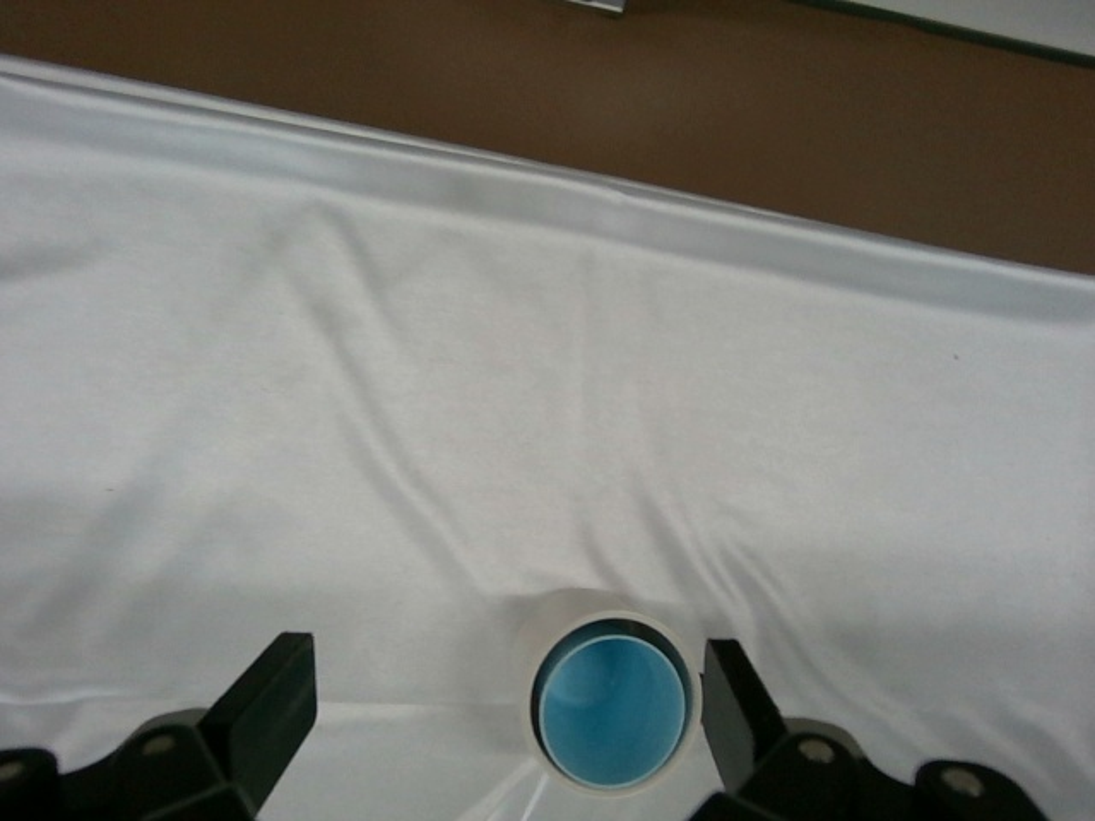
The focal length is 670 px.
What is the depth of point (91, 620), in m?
0.38
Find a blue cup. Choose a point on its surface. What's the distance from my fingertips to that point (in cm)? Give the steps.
Where the fingertips would meet: pixel (511, 668), depth ≈ 16.4 cm
Blue cup: pixel (609, 688), depth ≈ 41.0 cm
Forward = object depth − fingertip depth = 41.0 − 16.4 = 24.6 cm
Right of the fingertips ≈ 4.6 cm
Down from the fingertips ≈ 10.5 cm
Distance = √(forward² + right² + down²) = √(24.6² + 4.6² + 10.5²) = 27.1 cm
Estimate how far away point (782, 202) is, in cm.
46.3
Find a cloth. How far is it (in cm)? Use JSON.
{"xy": [366, 389], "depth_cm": 41.0}
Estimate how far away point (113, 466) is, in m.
0.38
